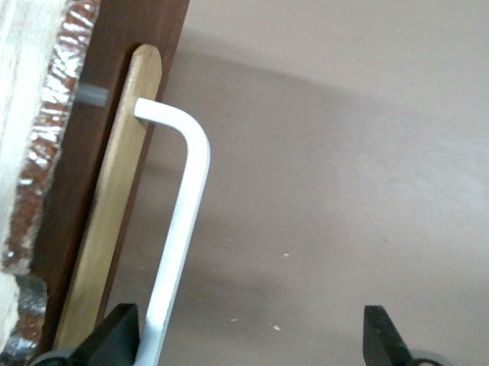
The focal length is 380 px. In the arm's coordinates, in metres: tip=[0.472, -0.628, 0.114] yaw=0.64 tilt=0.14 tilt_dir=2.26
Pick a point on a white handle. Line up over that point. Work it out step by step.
White handle: at (177, 237)
Going straight down, the gripper lands at: (264, 272)
Gap right in the picture ≈ -0.024 m
Gap up in the picture ≈ 0.042 m
Picture right, in the arm's axes = (cos(yaw), sin(yaw)) = (cos(0.64), sin(0.64)) = (0.802, 0.597)
Picture up, in the arm's axes = (-sin(yaw), cos(yaw)) = (-0.597, 0.802)
Move = gap right × picture right + gap up × picture up = -0.024 × (0.802, 0.597) + 0.042 × (-0.597, 0.802) = (-0.044, 0.019) m
Target = tip + move = (0.472, -0.628) + (-0.044, 0.019) = (0.428, -0.609) m
Distance to move = √((-0.044)² + 0.019²) = 0.048 m
Lined up already (within 0.02 m)? 0.048 ≥ 0.02, so no
